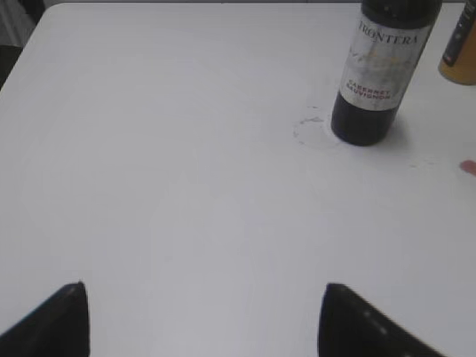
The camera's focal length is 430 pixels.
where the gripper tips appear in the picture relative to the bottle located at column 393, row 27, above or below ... below
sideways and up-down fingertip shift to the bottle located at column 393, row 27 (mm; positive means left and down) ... (-159, -80)
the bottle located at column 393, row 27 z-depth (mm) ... 360
